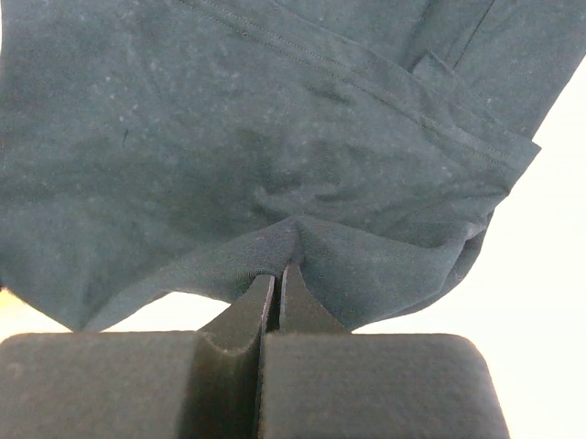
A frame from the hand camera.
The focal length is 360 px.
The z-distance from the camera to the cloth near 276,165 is 22.7 cm.
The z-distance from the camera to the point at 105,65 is 20.8 cm.
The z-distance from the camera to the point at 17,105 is 20.6 cm.
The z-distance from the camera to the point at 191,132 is 21.9 cm.
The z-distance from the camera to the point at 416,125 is 23.2 cm.
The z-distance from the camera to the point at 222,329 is 8.0 cm.
